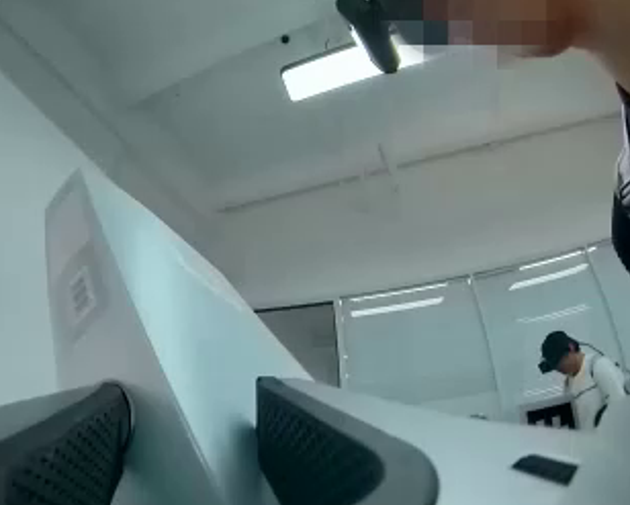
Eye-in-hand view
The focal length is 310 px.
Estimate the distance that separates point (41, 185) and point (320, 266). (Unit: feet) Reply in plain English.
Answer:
roughly 6.9 ft
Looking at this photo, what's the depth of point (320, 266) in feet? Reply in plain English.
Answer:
I'd estimate 8.6 ft.
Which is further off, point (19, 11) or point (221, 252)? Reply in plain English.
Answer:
Point (221, 252), it's more distant.
